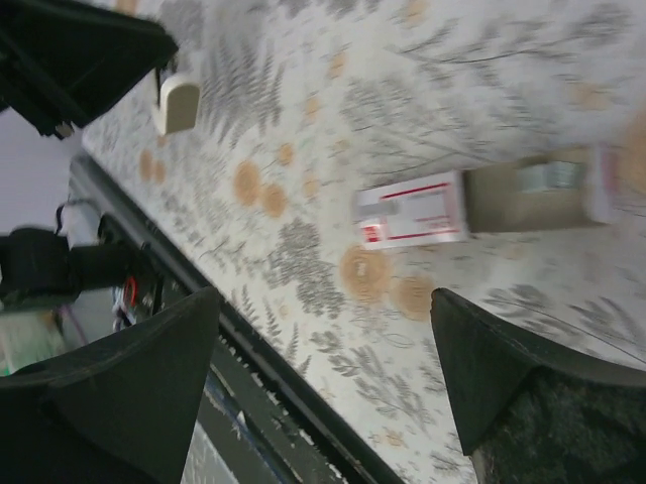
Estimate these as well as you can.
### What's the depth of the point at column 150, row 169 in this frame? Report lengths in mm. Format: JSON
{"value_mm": 482}

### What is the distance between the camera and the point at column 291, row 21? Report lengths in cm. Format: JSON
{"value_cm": 29.6}

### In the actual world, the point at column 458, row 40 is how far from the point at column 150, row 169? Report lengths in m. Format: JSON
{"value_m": 0.395}

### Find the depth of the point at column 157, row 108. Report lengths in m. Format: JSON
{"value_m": 0.291}

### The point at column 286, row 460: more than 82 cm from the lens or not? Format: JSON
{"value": false}

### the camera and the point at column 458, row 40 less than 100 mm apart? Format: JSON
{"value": false}

